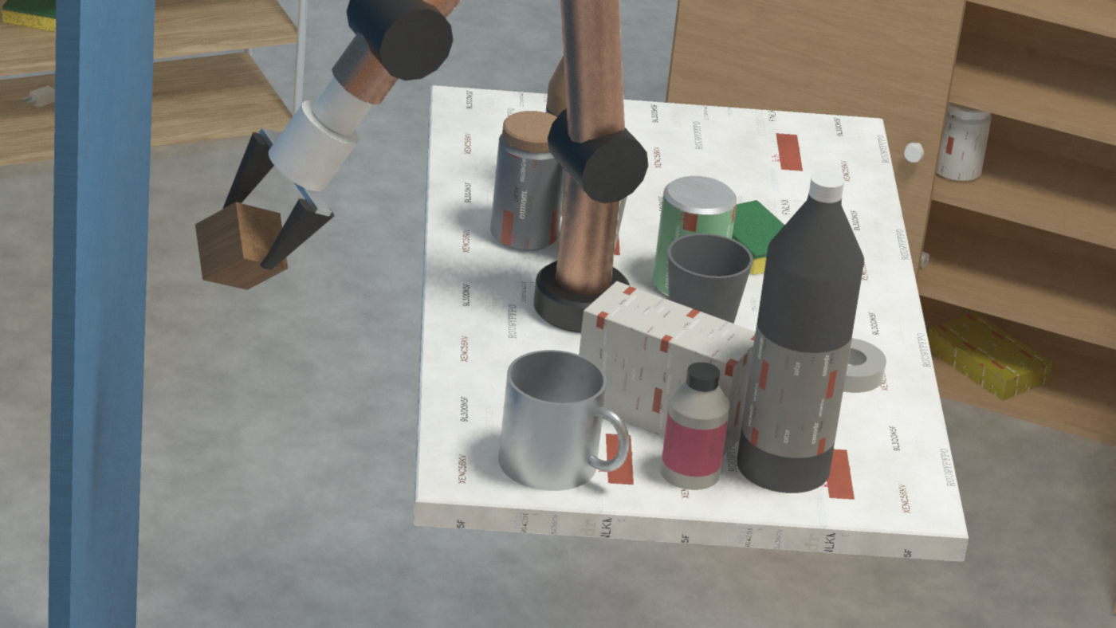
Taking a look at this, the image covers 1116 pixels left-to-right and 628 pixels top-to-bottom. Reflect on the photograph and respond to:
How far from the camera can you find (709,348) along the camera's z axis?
10.080ft

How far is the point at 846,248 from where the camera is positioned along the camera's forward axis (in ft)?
9.69

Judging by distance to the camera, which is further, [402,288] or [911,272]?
[402,288]

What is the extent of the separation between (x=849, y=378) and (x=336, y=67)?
1.976 ft

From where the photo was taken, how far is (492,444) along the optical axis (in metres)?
3.09

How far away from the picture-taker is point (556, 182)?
3361 millimetres

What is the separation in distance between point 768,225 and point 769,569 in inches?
42.86

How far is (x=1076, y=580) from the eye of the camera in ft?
14.68

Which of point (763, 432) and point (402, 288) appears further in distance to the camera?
point (402, 288)

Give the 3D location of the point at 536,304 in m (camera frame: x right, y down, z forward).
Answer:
(-0.021, -0.009, 3.288)

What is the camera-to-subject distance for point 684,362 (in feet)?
10.10

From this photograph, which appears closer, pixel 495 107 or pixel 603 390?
pixel 603 390

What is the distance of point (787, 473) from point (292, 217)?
513mm

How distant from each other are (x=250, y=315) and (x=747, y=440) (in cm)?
189.4

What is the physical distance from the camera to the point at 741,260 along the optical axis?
3260mm

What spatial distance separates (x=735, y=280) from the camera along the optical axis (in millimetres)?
3213

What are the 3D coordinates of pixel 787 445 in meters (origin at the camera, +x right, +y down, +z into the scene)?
(0.210, 0.121, 3.041)

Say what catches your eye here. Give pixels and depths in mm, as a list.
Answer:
- mug (556, 421): 2996 mm
